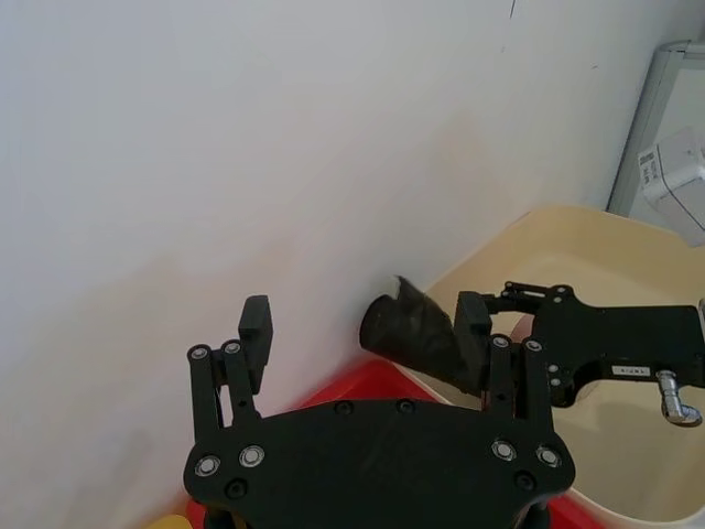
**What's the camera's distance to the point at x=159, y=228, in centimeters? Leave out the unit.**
21.4

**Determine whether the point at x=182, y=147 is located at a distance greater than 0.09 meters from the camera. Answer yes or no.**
Yes.

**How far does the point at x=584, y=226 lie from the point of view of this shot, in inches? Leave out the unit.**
21.8

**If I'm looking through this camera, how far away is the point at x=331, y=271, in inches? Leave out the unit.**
12.6

